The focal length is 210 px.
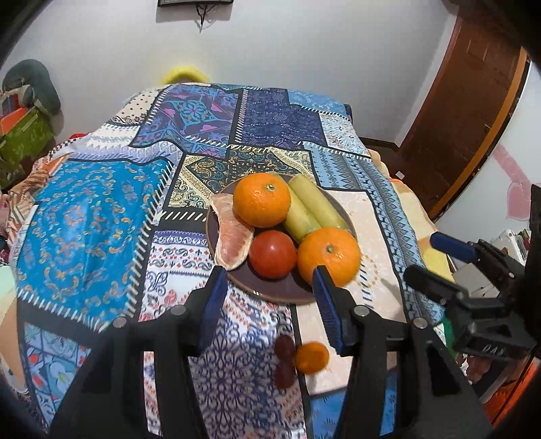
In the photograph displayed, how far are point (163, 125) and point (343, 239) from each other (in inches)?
14.00

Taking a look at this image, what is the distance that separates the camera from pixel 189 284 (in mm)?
194

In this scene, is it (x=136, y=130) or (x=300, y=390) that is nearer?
(x=300, y=390)

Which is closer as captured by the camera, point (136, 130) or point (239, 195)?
point (239, 195)

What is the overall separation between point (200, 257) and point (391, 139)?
7.555 feet

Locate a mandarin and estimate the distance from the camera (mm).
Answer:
(312, 357), 154 mm

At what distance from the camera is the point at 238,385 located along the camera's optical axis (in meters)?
0.14

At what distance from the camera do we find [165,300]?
181mm

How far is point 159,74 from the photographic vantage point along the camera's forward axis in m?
0.84

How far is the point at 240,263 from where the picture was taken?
0.666ft

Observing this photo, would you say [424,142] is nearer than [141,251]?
No

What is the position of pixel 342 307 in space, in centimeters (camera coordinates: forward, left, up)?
(7.6, -2.9, -3.7)

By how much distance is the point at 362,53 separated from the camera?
40.54 inches

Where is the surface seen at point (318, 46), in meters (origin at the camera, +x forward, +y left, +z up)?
(0.958, -0.297, 1.087)

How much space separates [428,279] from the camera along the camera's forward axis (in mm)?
106

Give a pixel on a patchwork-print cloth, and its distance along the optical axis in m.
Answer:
(94, 216), 0.185 m

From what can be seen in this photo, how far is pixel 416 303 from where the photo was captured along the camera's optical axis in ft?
0.77

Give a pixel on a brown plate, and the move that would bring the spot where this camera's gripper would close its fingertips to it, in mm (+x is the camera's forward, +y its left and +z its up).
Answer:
(283, 290), offset (78, -13, -41)

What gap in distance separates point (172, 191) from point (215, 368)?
229mm

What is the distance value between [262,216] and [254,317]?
0.337ft
